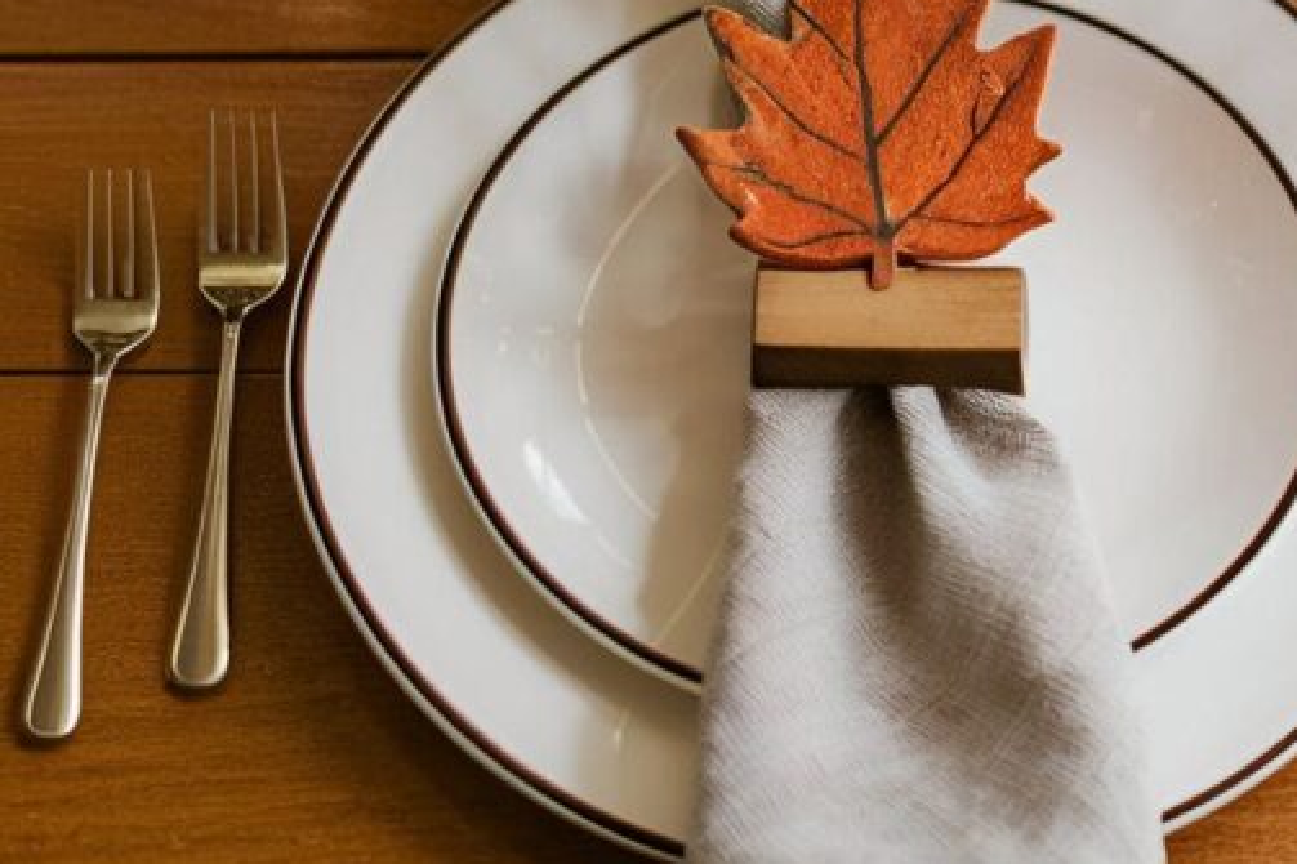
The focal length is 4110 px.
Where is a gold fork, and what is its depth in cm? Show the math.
Pixel: (230, 295)
Edges: (199, 687), (251, 117)
Size in the image = √((251 - 199)² + (687 - 117)²) = 572 px
Actual size ≈ 14.5 cm
Distance from the camera = focal length × actual size / size in the image = 4110 × 14.5 / 572 = 104.2 cm
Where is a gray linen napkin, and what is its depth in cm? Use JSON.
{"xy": [906, 713], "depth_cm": 92.8}
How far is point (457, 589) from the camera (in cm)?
96.9
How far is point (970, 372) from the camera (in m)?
0.98
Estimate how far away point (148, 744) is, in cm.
96.7
